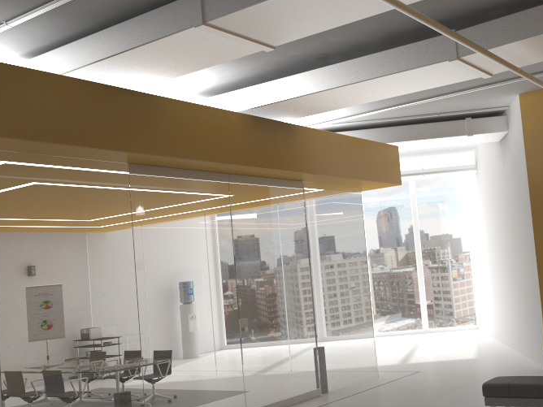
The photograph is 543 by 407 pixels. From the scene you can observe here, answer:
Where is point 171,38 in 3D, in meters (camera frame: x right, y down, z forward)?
(-0.91, -1.52, 6.81)

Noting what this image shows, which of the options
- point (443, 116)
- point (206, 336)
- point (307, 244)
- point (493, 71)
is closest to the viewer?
point (493, 71)

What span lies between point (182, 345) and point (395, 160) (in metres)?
5.59

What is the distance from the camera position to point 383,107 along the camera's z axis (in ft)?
39.2

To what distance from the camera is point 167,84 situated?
971 cm

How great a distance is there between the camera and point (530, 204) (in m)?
11.5

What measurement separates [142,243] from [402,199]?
40.7ft

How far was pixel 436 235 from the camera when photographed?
64.0 feet

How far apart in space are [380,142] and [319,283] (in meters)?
2.78

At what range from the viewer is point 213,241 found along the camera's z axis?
30.9ft

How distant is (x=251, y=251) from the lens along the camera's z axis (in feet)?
32.8

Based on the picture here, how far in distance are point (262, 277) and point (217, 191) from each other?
1.41 meters

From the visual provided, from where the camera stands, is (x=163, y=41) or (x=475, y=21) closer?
(x=163, y=41)

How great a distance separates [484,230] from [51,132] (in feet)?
39.2

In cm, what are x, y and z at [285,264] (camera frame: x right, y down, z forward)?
(21, 89, 1055)

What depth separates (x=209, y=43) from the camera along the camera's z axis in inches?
276

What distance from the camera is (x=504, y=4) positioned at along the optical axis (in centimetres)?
755

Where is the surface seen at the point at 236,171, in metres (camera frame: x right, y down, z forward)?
(-0.47, -0.42, 9.70)

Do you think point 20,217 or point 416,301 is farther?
point 416,301

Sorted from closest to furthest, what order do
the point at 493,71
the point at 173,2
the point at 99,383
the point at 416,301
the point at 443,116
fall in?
the point at 173,2, the point at 99,383, the point at 493,71, the point at 443,116, the point at 416,301

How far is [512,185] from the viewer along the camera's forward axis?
1280 cm

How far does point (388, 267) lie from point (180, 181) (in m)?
11.6

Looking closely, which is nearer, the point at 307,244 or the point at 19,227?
the point at 19,227
